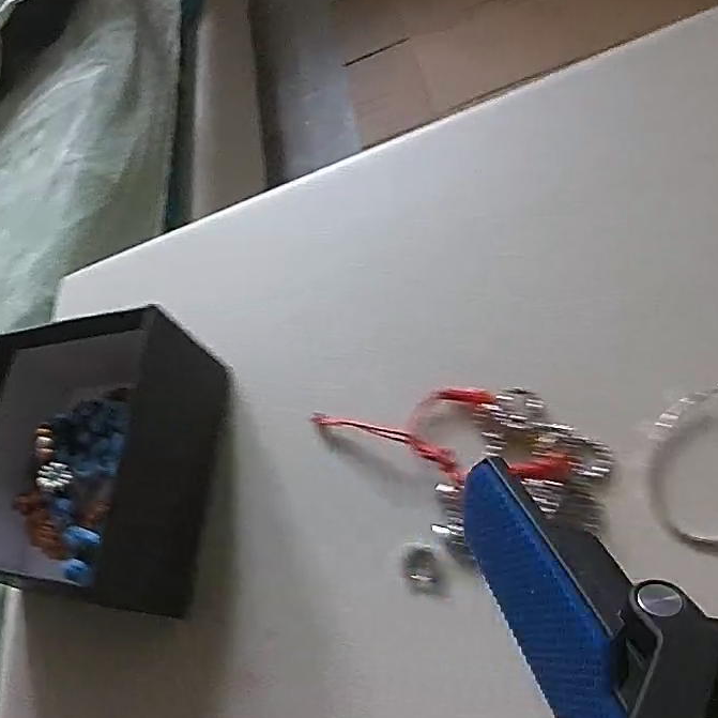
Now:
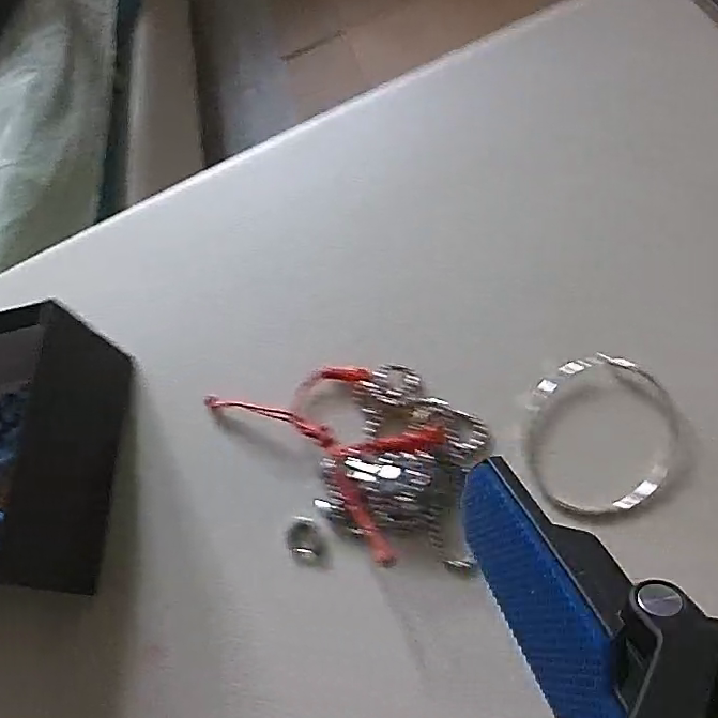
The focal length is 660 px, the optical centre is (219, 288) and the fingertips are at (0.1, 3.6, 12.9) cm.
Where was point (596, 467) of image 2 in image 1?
[715, 496]
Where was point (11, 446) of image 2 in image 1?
[100, 458]
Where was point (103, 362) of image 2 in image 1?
[201, 372]
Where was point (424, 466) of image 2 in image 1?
[551, 493]
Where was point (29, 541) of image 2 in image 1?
[124, 562]
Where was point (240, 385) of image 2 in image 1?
[349, 403]
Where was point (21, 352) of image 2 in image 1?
[108, 358]
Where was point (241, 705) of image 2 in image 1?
out of view
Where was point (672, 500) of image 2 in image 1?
out of view
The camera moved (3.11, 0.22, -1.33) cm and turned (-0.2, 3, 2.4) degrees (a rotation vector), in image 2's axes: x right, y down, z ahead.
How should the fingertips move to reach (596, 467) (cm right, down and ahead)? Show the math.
Same point in image 1: (715, 496)
Lens distortion: too large to triangulate
Depth by eye ≈ 17.5 cm
Right of the camera ≈ 11.7 cm
Down from the camera ≈ 5.6 cm
Offset = (right, down, depth) - fingertips = (11.7, 5.6, 17.5) - (0.1, 3.6, 12.9) = (11.6, 2.0, 4.6) cm
Between the fingers? no
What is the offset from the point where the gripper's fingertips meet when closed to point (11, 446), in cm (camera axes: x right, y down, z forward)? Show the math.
Same point in image 1: (100, 458)
Lens distortion: too large to triangulate
Depth by eye ≈ 27.7 cm
Right of the camera ≈ -9.2 cm
Down from the camera ≈ 7.0 cm
Offset = (right, down, depth) - fingertips = (-9.2, 7.0, 27.7) - (0.1, 3.6, 12.9) = (-9.3, 3.4, 14.8) cm
Between the fingers? no
